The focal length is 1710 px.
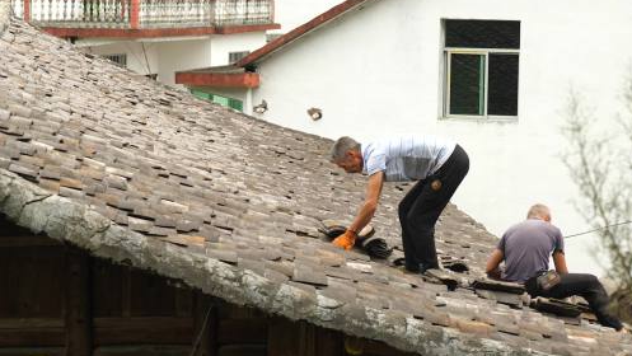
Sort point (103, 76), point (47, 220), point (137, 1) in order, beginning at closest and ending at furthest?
1. point (47, 220)
2. point (103, 76)
3. point (137, 1)

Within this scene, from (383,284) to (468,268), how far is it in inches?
99.7

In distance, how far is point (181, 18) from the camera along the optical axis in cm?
4275

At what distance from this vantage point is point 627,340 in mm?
9938

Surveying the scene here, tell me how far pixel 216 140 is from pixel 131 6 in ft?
83.8

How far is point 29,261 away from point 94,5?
30265mm

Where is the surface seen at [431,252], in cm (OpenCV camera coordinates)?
(75, 48, 1102)

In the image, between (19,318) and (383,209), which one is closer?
(19,318)

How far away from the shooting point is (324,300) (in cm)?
851

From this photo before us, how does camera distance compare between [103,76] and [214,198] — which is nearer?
[214,198]

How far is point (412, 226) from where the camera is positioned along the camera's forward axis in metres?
11.1

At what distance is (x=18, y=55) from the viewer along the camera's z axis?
1389 cm

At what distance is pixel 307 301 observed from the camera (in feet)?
27.6

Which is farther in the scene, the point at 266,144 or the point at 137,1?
the point at 137,1

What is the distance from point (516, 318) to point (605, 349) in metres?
0.62

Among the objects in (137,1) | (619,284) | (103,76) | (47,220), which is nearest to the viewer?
(619,284)

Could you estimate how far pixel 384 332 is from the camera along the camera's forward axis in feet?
28.0

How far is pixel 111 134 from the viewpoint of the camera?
11.5 meters

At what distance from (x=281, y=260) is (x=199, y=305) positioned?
32.5 inches

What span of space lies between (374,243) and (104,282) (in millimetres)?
2083

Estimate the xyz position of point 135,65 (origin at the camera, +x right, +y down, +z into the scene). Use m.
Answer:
(-4.54, -2.83, 43.04)

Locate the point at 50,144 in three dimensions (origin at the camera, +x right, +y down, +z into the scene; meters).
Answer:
(-1.49, -0.19, 9.61)

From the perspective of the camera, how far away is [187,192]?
10278 millimetres
